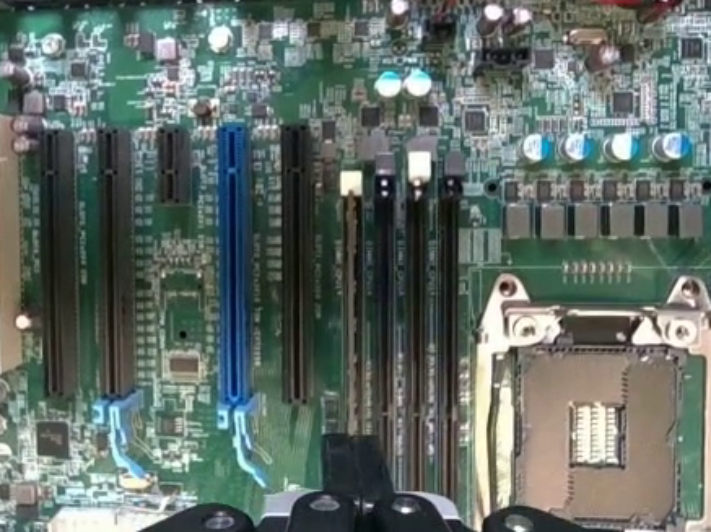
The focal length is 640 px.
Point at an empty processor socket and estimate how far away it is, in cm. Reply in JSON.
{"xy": [594, 425], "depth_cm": 20.5}
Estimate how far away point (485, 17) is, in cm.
19.5
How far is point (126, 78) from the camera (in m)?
0.218
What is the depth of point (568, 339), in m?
0.203
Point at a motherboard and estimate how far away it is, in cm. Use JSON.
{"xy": [189, 303], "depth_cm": 21.8}
